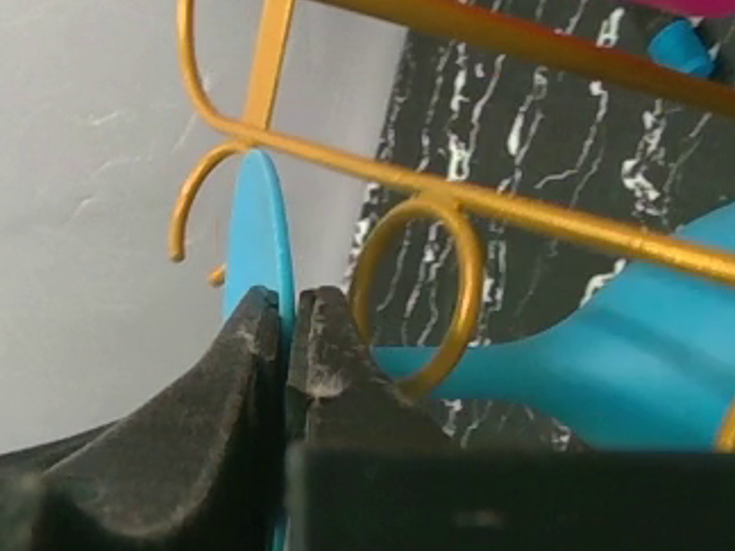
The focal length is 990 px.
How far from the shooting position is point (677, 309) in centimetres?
17.2

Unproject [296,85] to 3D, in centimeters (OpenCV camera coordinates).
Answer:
(-5.5, -14.6, 73.9)

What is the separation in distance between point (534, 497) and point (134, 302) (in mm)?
712

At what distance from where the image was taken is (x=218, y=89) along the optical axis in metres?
0.708

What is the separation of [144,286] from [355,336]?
625mm

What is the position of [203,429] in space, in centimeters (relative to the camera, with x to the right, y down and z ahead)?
(-1.5, 1.4, 8.9)

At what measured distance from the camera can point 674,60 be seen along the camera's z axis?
0.521 m

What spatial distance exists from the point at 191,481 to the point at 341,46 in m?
0.701

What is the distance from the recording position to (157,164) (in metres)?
0.702

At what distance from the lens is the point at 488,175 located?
0.652 metres

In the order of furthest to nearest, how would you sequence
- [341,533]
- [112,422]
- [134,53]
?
1. [112,422]
2. [134,53]
3. [341,533]

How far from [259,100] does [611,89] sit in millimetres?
370

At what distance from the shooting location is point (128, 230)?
705mm

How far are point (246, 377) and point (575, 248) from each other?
1.635ft

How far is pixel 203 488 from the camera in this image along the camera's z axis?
0.240 feet

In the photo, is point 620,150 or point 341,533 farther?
point 620,150

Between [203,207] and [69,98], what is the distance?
130mm

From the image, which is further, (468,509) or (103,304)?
(103,304)

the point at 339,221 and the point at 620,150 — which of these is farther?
the point at 339,221

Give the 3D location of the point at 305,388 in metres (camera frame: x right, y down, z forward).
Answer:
(-0.006, 0.011, 0.101)

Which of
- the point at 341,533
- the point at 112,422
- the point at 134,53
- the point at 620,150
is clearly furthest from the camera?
the point at 112,422

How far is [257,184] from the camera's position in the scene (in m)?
0.167

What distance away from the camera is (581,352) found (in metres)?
0.174
